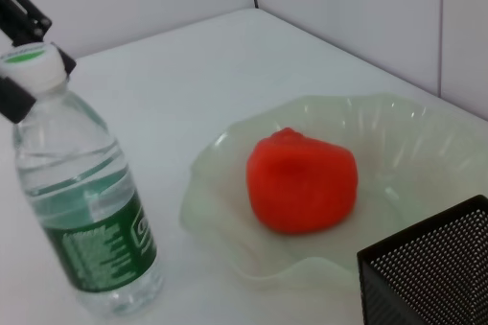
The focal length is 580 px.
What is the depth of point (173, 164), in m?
0.542
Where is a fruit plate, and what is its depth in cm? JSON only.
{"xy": [422, 161], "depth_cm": 46.2}
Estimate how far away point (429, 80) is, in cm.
59.7
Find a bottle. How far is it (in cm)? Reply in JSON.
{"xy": [77, 183], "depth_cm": 33.1}
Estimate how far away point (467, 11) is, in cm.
51.4
